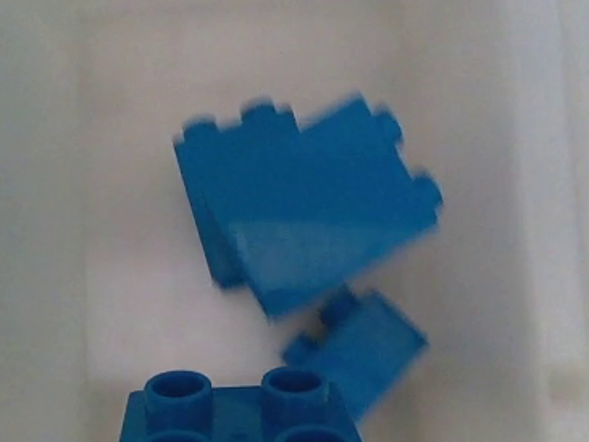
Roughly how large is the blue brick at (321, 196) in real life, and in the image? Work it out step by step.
Real span ≈ 4.0 cm
Opposite edges: (231, 251), (397, 150)
Span in pixels = √((397 - 231)² + (251 - 150)²) = 194 px
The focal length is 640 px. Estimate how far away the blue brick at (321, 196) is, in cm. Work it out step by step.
Distance = focal length · real span / span in pixels = 640 · 4.0 / 194 = 13.2 cm
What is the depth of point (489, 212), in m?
0.128
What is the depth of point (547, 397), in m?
0.110
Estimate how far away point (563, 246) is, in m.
0.112
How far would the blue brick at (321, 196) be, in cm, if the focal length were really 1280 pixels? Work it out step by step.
Distance = focal length · real span / span in pixels = 1280 · 4.0 / 194 = 26.4 cm
